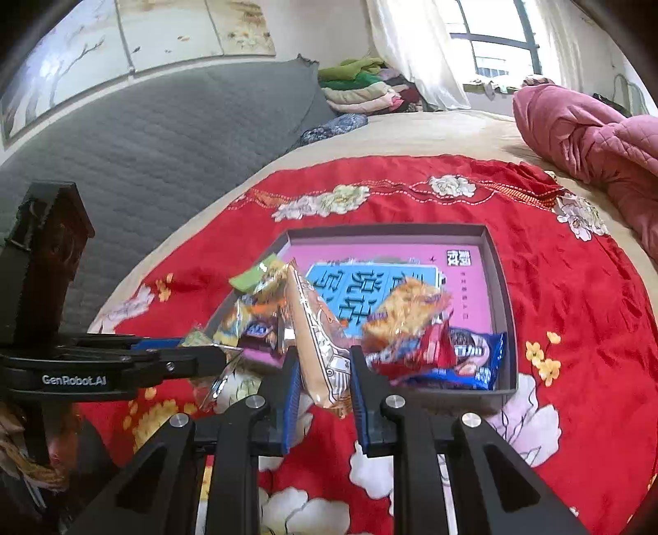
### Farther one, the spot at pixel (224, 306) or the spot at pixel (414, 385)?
the spot at pixel (224, 306)

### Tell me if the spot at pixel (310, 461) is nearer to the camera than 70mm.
no

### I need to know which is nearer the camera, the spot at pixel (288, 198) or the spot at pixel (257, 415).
the spot at pixel (257, 415)

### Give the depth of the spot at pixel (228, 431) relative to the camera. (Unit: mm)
62mm

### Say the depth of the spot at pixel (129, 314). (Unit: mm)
354mm

